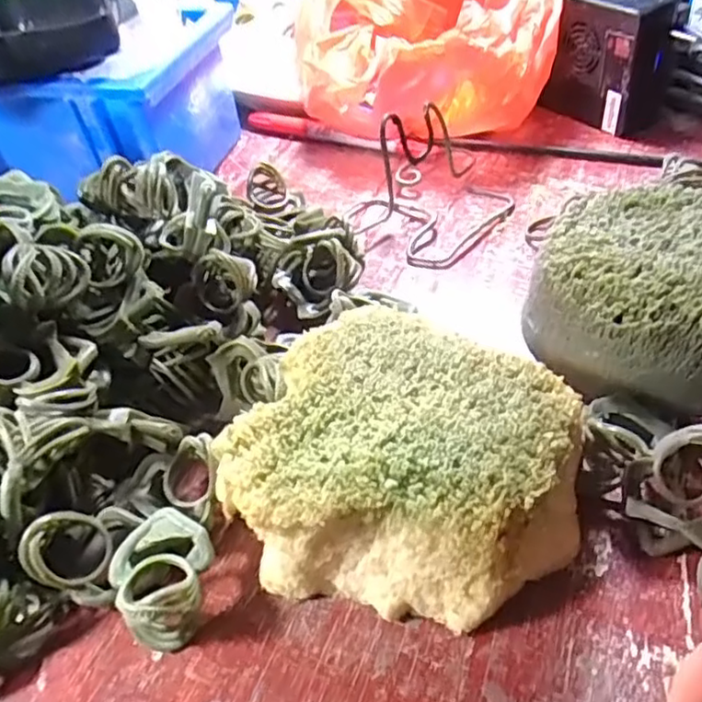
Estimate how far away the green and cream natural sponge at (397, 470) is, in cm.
22.2
